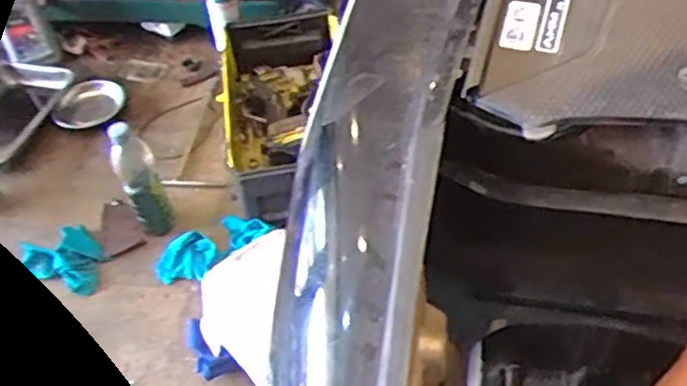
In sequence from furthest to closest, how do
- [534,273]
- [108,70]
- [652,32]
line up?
[108,70]
[534,273]
[652,32]

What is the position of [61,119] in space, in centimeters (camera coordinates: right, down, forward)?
(-67.3, -17.6, 166.7)

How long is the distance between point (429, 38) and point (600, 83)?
8.8cm

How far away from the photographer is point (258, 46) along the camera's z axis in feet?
5.371

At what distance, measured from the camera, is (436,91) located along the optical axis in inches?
13.61

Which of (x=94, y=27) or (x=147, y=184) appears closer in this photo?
(x=147, y=184)

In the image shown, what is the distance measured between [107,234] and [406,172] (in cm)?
114.9

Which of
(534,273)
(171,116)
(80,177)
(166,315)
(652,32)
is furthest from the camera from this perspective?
(171,116)

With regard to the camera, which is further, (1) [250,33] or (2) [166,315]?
(1) [250,33]

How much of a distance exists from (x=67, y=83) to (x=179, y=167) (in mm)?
548

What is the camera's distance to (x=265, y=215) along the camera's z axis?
1286 mm

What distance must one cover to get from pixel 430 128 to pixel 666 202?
0.457ft

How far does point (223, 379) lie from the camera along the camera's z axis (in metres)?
1.084

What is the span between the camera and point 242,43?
5.364ft

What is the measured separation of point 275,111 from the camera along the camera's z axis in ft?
4.994

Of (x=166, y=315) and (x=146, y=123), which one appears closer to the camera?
(x=166, y=315)

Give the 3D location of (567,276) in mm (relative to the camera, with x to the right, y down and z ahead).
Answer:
(150, 56, 467)

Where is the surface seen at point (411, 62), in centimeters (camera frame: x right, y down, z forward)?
(3.5, -6.7, 36.0)

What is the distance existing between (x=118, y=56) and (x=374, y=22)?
5.922 feet

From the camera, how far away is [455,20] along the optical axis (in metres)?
0.364

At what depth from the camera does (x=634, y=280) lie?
454mm

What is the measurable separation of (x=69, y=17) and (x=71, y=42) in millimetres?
71

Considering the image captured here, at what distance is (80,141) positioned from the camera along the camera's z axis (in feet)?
5.349
